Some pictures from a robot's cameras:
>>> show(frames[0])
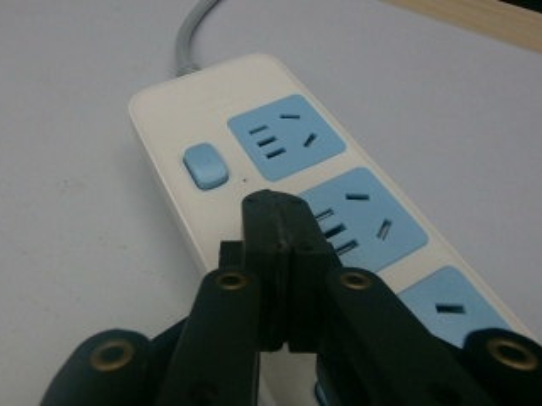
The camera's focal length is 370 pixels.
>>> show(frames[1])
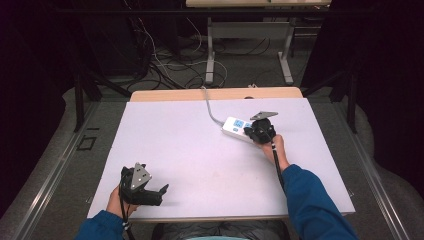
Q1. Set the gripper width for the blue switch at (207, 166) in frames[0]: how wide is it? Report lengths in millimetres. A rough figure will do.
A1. 12 millimeters

